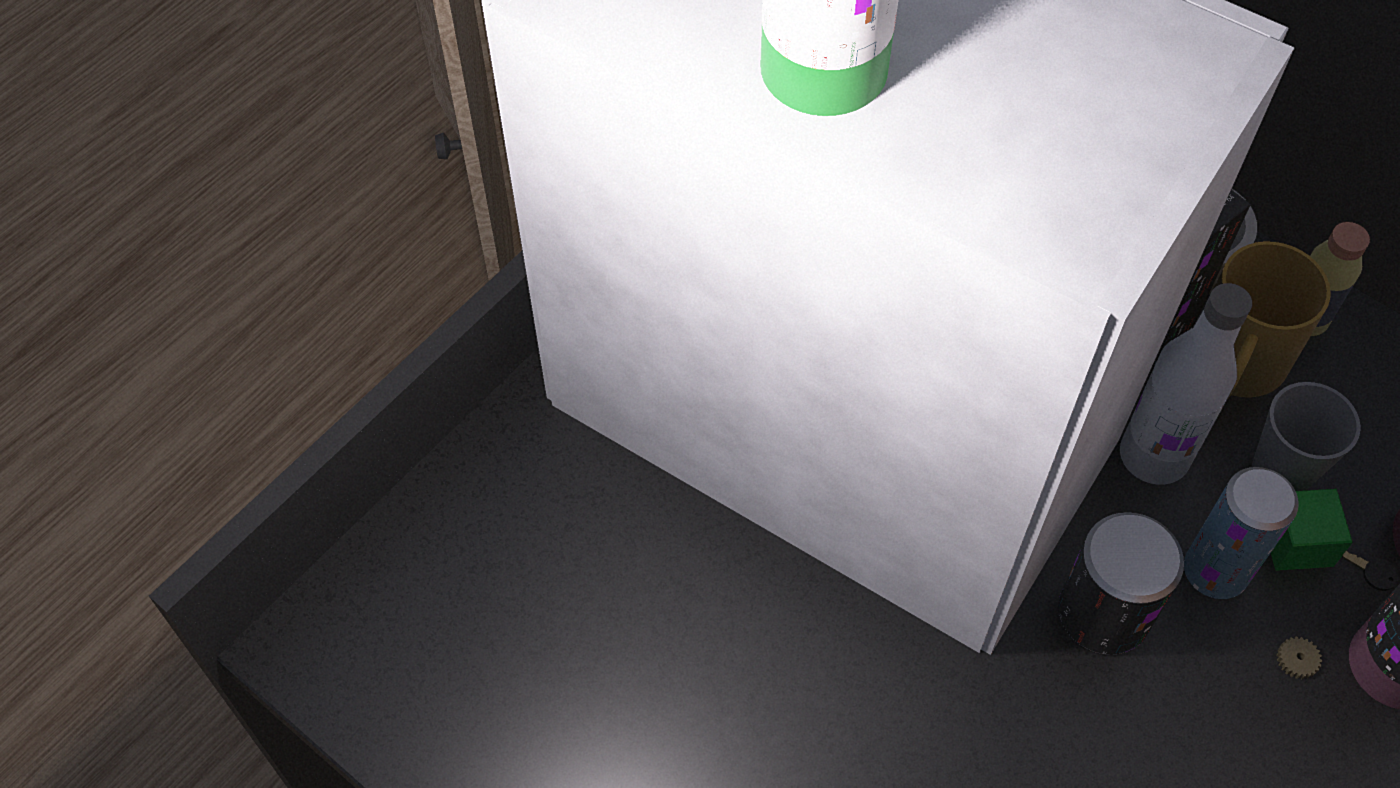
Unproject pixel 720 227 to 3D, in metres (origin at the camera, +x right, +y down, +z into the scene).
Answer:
(0.013, -0.105, 1.035)

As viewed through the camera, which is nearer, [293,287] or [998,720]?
[998,720]

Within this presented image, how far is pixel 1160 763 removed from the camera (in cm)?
124.6

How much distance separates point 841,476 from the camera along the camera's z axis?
47.19 inches

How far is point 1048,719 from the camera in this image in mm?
1264

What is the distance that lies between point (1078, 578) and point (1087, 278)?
40.9 cm

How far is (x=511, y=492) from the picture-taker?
136.6cm

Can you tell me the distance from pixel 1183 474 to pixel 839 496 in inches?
13.05

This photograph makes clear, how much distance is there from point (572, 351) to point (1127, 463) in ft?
1.558

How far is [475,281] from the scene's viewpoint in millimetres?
2284

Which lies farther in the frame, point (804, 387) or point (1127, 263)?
point (804, 387)

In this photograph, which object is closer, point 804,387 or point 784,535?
point 804,387

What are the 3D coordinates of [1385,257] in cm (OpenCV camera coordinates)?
(80.6, -16.1, 192.2)

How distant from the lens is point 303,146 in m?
2.408

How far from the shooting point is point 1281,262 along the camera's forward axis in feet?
4.519

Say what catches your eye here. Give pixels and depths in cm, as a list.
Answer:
- bottle [1186,391]: 124.8 cm
- cube [1314,533]: 129.2 cm

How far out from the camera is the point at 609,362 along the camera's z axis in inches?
50.34

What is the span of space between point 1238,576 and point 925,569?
0.252 meters
